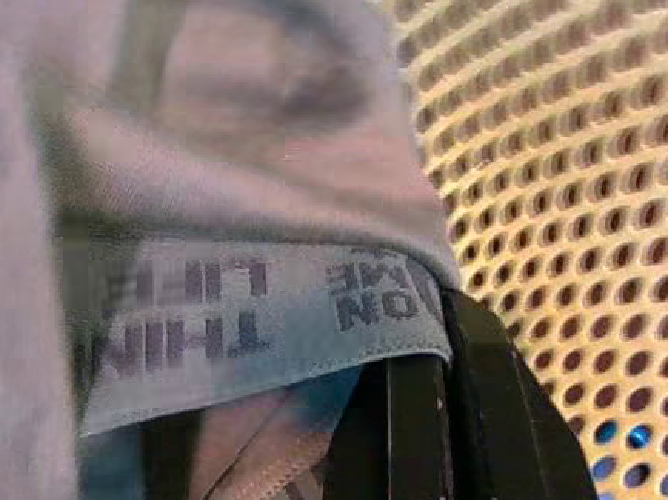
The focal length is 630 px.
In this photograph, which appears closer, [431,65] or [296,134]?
[296,134]

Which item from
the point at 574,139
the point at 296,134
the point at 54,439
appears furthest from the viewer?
the point at 574,139

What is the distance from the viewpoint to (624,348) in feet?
0.560

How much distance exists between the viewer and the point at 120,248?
96 millimetres

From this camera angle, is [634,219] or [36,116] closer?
[36,116]

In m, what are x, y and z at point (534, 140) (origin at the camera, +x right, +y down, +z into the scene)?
(0.065, -0.035, 0.197)

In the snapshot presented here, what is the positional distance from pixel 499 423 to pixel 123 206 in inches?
2.39

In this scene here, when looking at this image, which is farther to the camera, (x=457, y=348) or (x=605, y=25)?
(x=605, y=25)

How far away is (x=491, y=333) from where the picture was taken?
0.082 meters

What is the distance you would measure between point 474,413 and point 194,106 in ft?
0.280

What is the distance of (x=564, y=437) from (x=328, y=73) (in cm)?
9.3

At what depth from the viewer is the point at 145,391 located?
8.6cm

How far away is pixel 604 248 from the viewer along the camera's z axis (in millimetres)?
171

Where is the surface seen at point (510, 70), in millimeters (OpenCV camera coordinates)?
(55, -56, 190)

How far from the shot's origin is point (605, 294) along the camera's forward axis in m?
0.174

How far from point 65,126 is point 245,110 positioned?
4.5 cm

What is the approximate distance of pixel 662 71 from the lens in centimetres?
15.9

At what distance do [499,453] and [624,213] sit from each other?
0.119 meters

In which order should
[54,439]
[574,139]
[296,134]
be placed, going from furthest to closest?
1. [574,139]
2. [296,134]
3. [54,439]

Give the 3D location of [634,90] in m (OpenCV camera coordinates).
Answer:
(0.084, -0.045, 0.168)

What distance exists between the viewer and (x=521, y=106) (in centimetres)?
19.4

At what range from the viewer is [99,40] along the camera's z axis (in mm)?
119

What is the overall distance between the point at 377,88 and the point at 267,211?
5.3 centimetres
